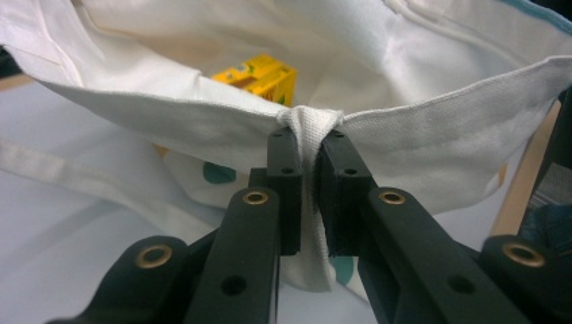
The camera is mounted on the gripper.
**Question:** Quick one: depth of the yellow carton near 261,76? (Unit: inches)
**Answer:** Around 9.3 in.

**Question:** I'd like the distance from the camera to the point at 315,286. (Unit: inches)
**Answer:** Maybe 5.2 in.

**Question:** Report the point-to-point distance between the yellow carton near 261,76 and the point at 329,168. (Unit: inches)
**Answer:** The distance is about 6.4 in.

**Question:** Could you work out the distance between the point at 429,141 and the point at 292,56? (Unit: inches)
**Answer:** 6.3 in

